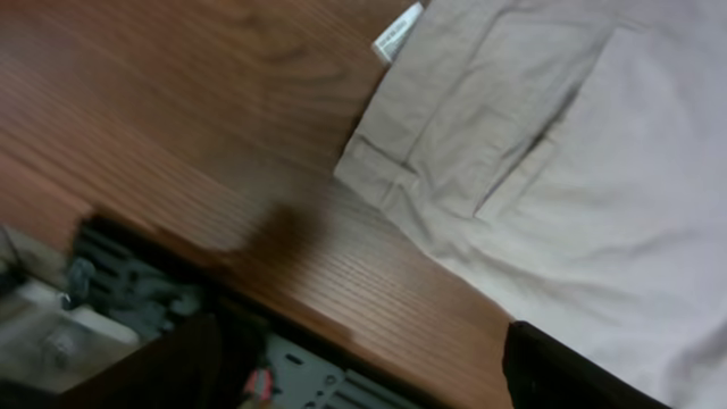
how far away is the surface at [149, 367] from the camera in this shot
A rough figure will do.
7 centimeters

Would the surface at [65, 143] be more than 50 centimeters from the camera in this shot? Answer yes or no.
No

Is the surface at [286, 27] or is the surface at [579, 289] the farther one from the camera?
The surface at [579, 289]

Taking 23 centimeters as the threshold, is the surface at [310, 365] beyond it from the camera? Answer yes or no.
Yes

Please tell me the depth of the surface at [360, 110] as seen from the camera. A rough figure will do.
25 centimeters

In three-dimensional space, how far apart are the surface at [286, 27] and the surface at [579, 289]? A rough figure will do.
29 centimeters

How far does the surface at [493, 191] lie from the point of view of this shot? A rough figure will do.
26 centimeters

